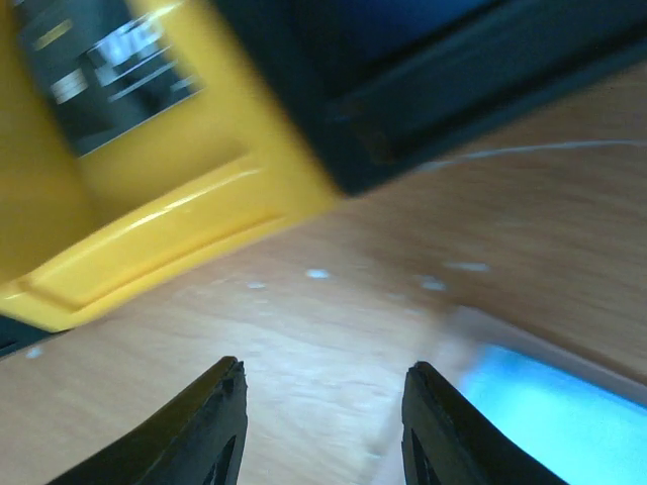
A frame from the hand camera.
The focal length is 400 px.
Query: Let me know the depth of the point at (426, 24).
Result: It's about 128 mm away.
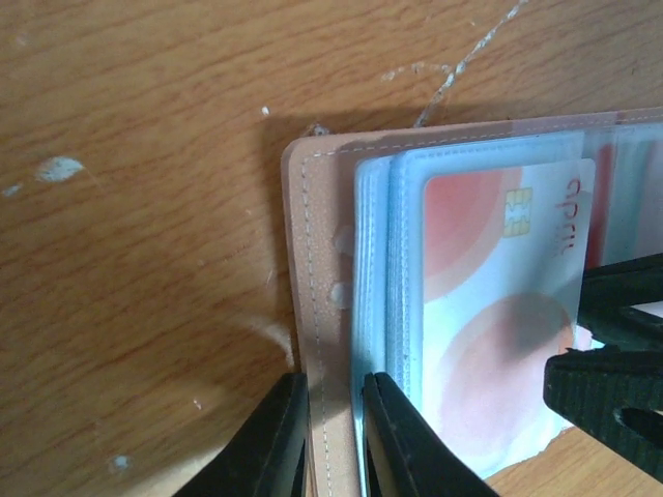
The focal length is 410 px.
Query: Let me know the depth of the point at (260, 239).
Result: It's about 85 mm away.
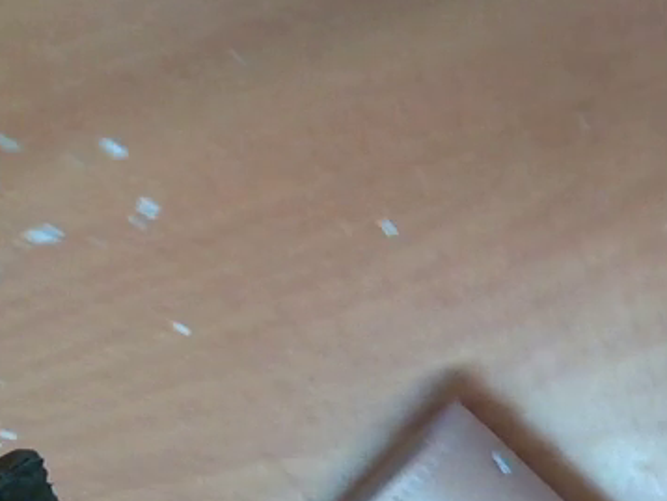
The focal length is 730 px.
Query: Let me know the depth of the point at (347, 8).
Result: It's about 162 mm away.
